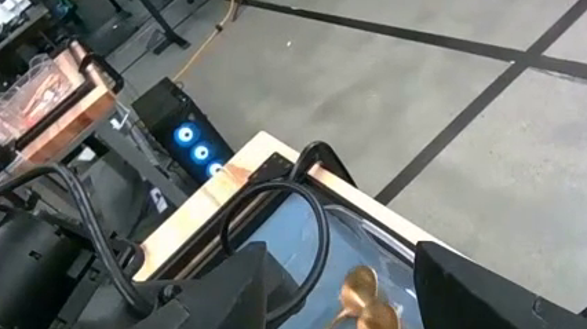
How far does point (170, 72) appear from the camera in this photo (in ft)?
12.550

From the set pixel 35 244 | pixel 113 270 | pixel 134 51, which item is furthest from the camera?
pixel 134 51

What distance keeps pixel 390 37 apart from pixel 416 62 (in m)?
0.326

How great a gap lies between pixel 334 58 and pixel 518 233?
156.1 cm

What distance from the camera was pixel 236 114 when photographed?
8.998 feet

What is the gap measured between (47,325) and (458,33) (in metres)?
2.192

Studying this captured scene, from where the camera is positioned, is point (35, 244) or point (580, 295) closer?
point (35, 244)

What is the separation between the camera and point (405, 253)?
46.3cm

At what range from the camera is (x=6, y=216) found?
25.7 cm

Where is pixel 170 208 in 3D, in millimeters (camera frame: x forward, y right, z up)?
(1891, -514, -186)

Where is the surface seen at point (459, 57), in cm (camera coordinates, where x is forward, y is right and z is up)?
(199.2, 74.0, 47.7)

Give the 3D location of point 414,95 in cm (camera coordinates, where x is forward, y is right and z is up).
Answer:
(197.7, 53.3, 30.2)

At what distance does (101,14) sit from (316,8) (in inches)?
112.63

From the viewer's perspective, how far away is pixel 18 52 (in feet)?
7.976

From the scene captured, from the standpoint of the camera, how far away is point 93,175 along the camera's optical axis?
2.753 meters

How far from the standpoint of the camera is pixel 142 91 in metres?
3.887

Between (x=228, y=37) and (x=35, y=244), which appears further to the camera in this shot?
(x=228, y=37)

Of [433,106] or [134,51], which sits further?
[134,51]

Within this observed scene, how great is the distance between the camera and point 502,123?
1.615 m

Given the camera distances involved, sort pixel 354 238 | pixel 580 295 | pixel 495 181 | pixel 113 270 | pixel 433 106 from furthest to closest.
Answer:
pixel 433 106 > pixel 495 181 > pixel 580 295 > pixel 354 238 > pixel 113 270

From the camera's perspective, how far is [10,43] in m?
2.389

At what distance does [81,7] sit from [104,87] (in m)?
3.929

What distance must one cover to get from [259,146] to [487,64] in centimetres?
146.3
